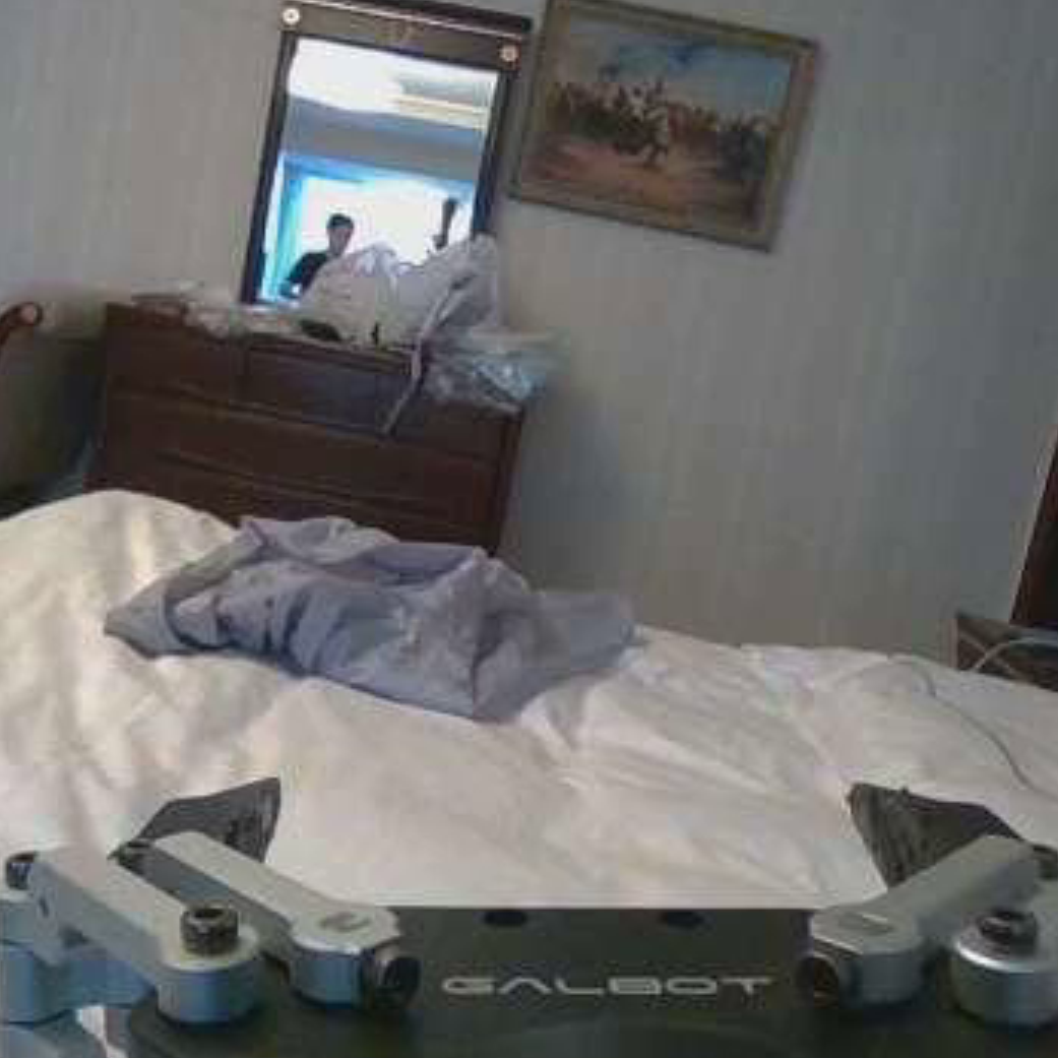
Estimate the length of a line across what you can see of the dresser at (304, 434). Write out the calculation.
Actual span ~ 112.9 cm
Edge pixels: (104, 398), (512, 473)
Apparent span = sqrt((512 - 104)**2 + (473 - 398)**2) = 415 px
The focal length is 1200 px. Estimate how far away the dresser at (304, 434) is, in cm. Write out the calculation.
Depth = focal length * actual span / apparent span = 1200 * 112.9 / 415 = 326.5 cm
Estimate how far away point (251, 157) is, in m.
3.63
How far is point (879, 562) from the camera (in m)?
3.68
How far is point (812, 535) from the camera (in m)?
3.68
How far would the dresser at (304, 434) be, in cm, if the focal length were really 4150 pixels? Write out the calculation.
Depth = focal length * actual span / apparent span = 4150 * 112.9 / 415 = 1129.0 cm
